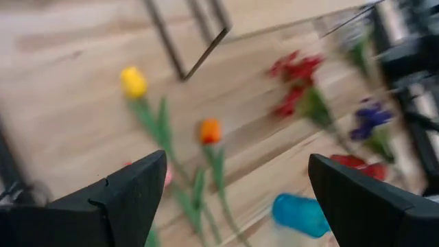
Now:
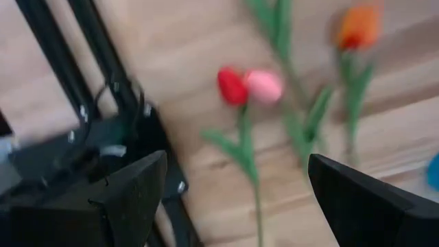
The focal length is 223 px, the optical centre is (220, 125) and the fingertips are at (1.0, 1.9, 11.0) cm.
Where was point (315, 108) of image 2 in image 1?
[196, 183]
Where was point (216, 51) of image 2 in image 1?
[116, 152]
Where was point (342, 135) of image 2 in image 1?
[218, 200]
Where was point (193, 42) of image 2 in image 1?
[97, 147]
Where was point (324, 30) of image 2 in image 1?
[191, 133]
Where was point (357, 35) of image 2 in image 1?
[211, 134]
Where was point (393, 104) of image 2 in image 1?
[243, 172]
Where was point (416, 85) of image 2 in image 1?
[249, 160]
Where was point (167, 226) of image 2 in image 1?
out of view
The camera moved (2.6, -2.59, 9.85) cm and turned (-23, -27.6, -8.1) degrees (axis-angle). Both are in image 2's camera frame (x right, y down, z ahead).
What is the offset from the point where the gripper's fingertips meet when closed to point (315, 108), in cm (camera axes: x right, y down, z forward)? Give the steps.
In image 1: (196, 183)
Lens distortion: small, but the point shifts too little to triangulate reliably
Estimated depth ≈ 26.9 cm
Right of the camera = (x − centre x) × depth / focal length = (315 − 220) × 26.9 / 223 = 11.5 cm
Down from the camera = (y − centre y) × depth / focal length = (108 − 125) × 26.9 / 223 = -2.1 cm
Offset = (right, down, depth) − fingertips = (11.5, -2.1, 26.9) − (1.0, 1.9, 11.0) = (10.5, -4.0, 15.9) cm
Between the fingers? no
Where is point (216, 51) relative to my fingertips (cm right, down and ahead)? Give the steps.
In image 1: (116, 152)
Lens distortion: small
Corrected for the turn = (116, 152) rotated by (23, 27.6, 8.1) degrees = (233, 54)
Shift in x = 233 − 216 = 17 px
Pixels from centre = 233 − 220 = 13 px
Depth = (focal length × move right − pixels from centre × move ahead) / shift = (223 × 2.6 − 13 × 9.85) / 17 = (579.8 − 128.05) / 17 = 451.75 / 17 = 26.6 cm
Right of the camera = (x − centre x) × depth / focal length = (216 − 220) × 26.6 / 223 = -0.5 cm
Down from the camera = (y − centre y) × depth / focal length = (51 − 125) × 26.6 / 223 = -8.8 cm
Offset = (right, down, depth) − fingertips = (-0.5, -8.8, 26.6) − (1.0, 1.9, 11.0) = (-1.5, -10.7, 15.6) cm
Between the fingers? no
